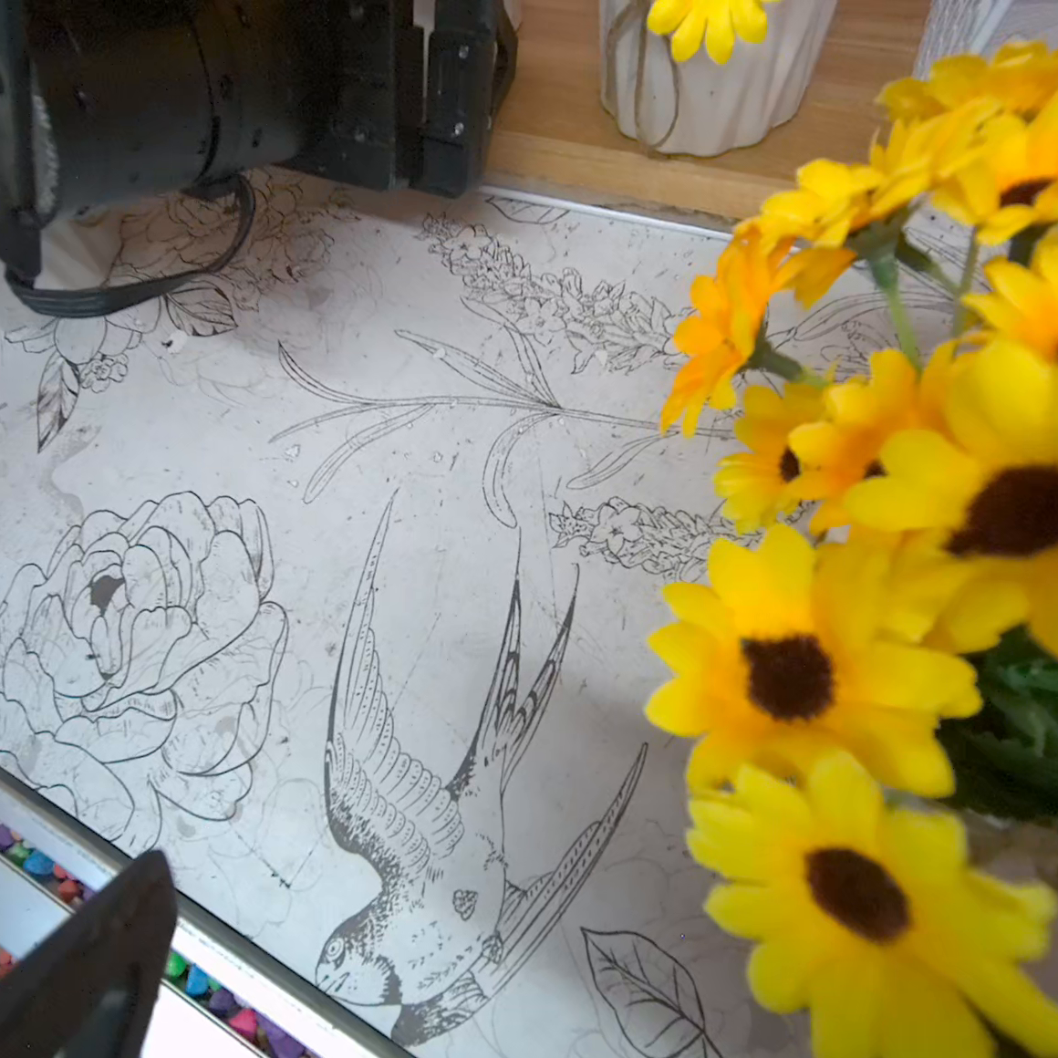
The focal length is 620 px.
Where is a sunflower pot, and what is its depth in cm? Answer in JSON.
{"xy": [700, 108], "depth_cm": 24.3}
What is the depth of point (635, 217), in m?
0.27
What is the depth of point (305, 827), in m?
0.22
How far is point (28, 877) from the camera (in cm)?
22.8
